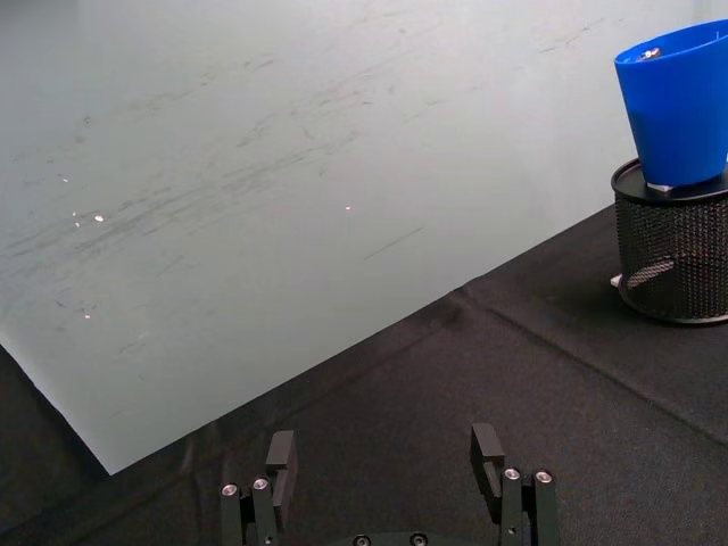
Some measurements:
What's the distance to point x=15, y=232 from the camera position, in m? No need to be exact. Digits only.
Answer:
0.57
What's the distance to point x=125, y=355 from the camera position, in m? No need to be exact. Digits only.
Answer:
0.66
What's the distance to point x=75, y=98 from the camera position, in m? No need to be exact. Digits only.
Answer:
0.55
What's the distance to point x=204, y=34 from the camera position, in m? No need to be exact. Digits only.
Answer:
0.58
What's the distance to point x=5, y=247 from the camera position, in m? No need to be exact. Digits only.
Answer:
0.57
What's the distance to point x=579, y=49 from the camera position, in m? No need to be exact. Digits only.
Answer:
0.77
